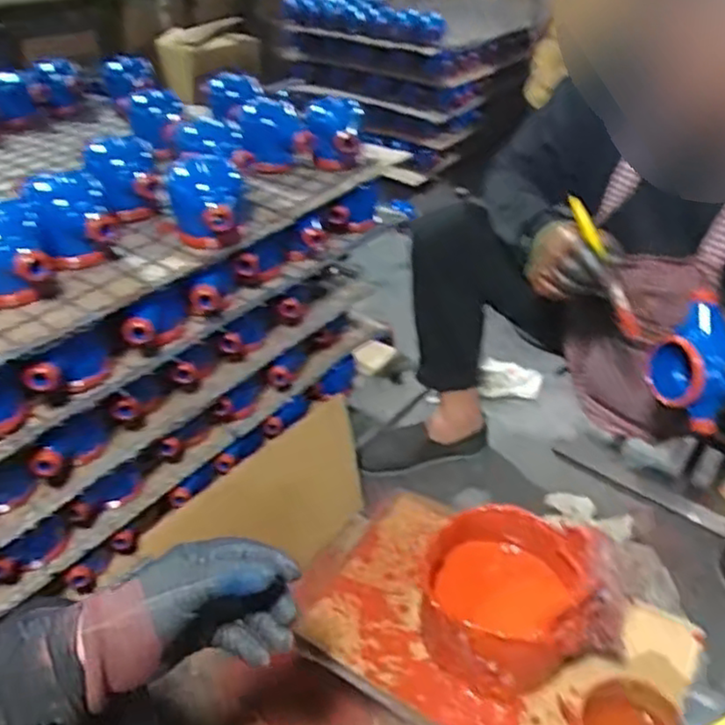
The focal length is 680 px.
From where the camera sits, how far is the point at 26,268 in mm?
596

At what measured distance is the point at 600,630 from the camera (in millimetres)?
658

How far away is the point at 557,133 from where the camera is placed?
1.05 metres

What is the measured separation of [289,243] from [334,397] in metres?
0.30

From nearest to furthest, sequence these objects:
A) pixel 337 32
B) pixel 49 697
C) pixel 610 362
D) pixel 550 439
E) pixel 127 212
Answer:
pixel 49 697 < pixel 127 212 < pixel 610 362 < pixel 550 439 < pixel 337 32

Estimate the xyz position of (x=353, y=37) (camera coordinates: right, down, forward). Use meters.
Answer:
(-0.028, -0.996, 2.098)

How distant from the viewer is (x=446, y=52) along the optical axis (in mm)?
2158

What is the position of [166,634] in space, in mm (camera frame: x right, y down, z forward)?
(-126, 174, 438)

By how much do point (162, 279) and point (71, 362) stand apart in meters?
0.12

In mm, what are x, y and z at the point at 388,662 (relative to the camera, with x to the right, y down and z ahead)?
(28, 321, 734)

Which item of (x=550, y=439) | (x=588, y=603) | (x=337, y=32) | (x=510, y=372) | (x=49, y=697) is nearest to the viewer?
(x=49, y=697)

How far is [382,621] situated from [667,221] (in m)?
0.86

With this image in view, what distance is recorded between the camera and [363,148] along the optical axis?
0.98 meters

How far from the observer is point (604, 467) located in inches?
52.99

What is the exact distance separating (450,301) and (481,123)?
136.9 centimetres

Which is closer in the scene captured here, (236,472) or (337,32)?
(236,472)

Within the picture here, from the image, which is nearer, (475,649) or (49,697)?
(49,697)

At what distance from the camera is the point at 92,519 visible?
0.81 meters

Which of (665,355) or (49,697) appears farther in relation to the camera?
(665,355)

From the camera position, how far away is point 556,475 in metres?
1.40

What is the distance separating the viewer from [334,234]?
976mm

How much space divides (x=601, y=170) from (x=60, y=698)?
1006 mm

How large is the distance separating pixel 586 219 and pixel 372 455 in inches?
25.49
